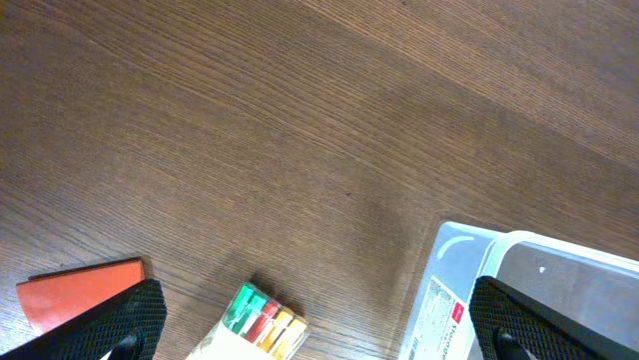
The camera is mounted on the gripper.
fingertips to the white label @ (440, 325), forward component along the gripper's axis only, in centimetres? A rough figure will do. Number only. 9
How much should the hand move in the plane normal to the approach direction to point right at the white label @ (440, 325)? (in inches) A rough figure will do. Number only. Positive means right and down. [3, 5]
